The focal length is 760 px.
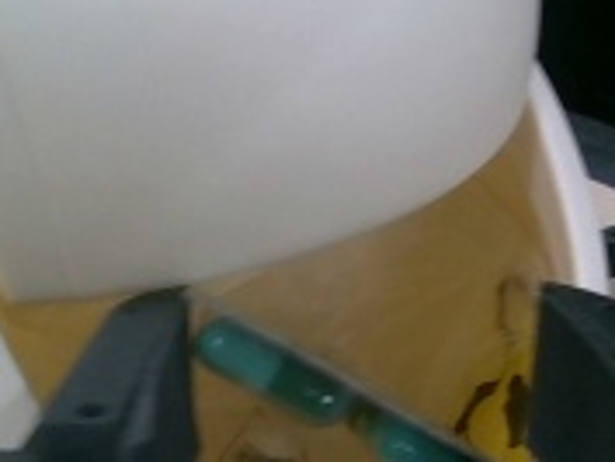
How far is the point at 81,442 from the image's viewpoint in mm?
67

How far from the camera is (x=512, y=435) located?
0.171 m

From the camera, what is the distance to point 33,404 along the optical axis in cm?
8.5

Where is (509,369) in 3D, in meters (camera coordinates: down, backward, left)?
(0.033, -0.177, -0.048)

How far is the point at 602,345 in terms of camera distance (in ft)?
0.283

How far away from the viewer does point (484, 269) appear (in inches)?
7.05

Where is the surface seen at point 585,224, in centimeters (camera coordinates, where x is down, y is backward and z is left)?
(-0.1, -13.8, -5.0)

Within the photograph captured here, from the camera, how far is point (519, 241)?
0.174m

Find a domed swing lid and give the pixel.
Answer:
(206, 60)

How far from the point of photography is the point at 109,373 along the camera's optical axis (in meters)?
0.076

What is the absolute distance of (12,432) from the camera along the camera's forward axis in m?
0.088
